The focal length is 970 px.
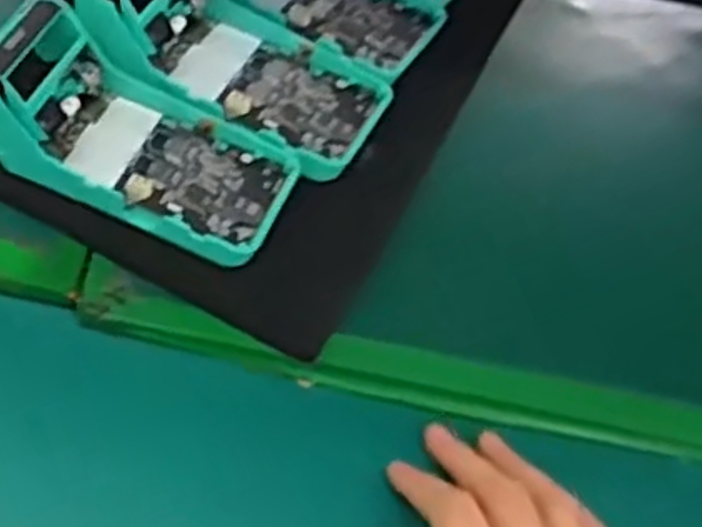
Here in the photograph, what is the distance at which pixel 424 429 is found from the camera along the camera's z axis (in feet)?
1.672

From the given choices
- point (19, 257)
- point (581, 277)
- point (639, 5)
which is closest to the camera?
point (19, 257)

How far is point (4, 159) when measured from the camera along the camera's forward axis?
0.491 m

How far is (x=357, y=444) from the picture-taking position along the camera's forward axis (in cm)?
49.8

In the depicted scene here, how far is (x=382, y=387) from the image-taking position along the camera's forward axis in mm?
512

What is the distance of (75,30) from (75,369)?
0.188 m

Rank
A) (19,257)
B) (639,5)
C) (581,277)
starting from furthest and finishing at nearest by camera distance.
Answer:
(581,277) > (639,5) > (19,257)

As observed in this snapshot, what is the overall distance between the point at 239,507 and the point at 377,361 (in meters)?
0.106

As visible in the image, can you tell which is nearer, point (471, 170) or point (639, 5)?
point (639, 5)

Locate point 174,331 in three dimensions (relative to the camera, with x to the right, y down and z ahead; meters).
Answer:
(-0.089, 0.035, 0.492)

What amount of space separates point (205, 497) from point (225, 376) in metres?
0.069

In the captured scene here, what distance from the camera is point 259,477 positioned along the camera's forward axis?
0.514m

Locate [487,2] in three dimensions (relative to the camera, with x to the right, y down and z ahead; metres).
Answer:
(0.077, -0.160, 0.651)

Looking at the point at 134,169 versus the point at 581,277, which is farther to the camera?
the point at 581,277

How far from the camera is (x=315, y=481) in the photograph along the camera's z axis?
503 millimetres

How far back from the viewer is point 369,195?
1.855 ft

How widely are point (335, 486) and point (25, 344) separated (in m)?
0.187

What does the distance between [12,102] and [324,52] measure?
194 mm

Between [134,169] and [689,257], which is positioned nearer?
[134,169]

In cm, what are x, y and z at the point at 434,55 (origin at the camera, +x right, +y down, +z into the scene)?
(4.3, -12.0, 60.3)

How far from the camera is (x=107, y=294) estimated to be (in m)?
0.488

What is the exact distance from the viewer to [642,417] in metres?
0.532

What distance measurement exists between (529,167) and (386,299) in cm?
19.4
